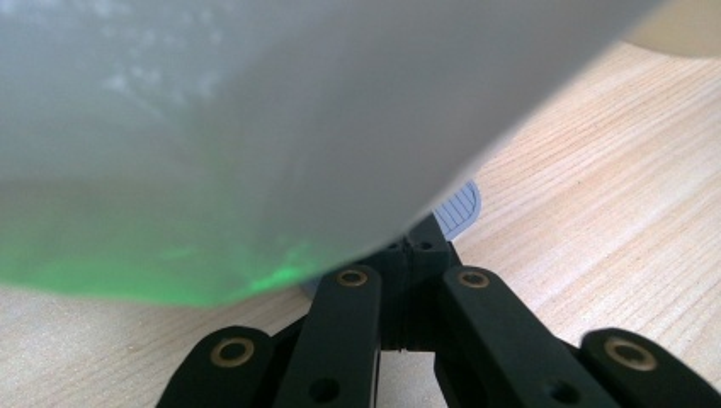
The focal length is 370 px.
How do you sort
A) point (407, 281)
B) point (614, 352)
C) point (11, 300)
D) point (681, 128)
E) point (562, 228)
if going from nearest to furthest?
point (614, 352), point (407, 281), point (11, 300), point (562, 228), point (681, 128)

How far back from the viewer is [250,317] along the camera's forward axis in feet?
0.318

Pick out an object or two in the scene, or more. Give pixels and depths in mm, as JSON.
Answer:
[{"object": "grey ribbed pedal", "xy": [458, 206], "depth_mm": 136}]

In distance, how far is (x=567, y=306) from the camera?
0.408 ft

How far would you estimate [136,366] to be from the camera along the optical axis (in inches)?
3.88

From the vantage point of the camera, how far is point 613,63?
0.679ft

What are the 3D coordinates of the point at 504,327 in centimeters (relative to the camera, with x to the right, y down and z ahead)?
(2.3, 2.0, 5.9)

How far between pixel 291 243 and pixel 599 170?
0.136 meters

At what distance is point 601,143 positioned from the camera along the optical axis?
0.170 meters

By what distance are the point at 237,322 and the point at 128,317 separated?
0.034 meters

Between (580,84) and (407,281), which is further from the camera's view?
(580,84)

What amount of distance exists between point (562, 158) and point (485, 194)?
4.5cm

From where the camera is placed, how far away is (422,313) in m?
0.082

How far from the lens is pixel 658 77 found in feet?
0.678

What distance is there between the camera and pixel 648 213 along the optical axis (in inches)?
5.95

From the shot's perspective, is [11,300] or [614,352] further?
[11,300]

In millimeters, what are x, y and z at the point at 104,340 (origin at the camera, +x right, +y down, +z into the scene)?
(-70, 38, 101)

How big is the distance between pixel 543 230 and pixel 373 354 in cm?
10.9
